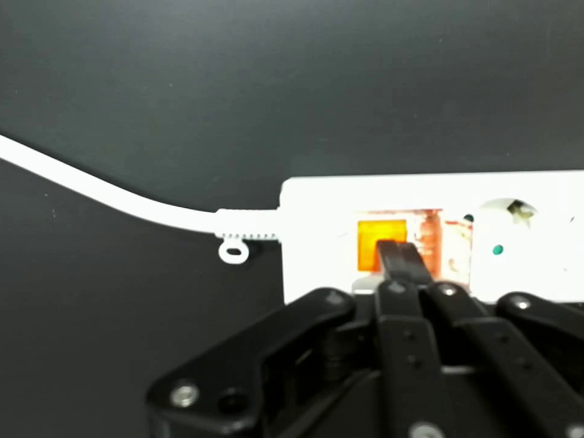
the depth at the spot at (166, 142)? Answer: 20.6 centimetres
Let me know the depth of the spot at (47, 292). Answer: 22.5 centimetres
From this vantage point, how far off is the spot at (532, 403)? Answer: 7.4 centimetres
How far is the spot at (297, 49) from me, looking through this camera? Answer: 19.5 centimetres
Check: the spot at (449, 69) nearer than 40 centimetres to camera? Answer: yes
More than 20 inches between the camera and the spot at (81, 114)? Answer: no
